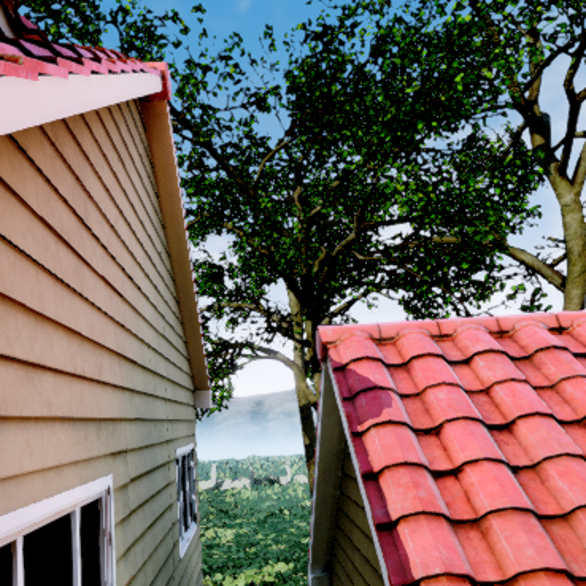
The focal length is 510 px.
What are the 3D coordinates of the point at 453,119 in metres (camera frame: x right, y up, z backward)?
(3.34, 3.55, -12.02)

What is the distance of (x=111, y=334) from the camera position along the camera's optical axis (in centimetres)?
367

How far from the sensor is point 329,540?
6.94 metres

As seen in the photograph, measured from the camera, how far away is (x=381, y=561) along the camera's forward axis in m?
3.05

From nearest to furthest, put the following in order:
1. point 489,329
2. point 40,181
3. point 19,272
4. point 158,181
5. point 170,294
point 19,272
point 40,181
point 489,329
point 158,181
point 170,294

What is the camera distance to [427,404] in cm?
414

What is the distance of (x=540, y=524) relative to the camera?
3.17 meters

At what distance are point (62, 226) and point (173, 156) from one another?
141 inches

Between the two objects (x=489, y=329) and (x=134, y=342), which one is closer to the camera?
(x=134, y=342)

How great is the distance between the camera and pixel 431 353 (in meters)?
4.64

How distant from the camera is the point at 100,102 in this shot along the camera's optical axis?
293 cm

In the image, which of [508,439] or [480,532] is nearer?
[480,532]

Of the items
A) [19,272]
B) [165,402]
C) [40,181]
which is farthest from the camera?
[165,402]

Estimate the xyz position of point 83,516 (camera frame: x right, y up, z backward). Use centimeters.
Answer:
(-128, -137, -282)

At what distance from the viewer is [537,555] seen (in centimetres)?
289

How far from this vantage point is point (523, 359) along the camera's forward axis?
476cm

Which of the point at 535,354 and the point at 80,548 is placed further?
the point at 535,354

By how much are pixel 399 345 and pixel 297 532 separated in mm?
22411

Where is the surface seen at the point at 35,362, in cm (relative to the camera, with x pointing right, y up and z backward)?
(-122, -33, -227)

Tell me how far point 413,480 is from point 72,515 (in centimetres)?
220

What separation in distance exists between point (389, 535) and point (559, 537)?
1.03m

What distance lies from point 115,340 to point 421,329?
2889 millimetres

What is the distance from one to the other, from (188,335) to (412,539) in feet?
18.6
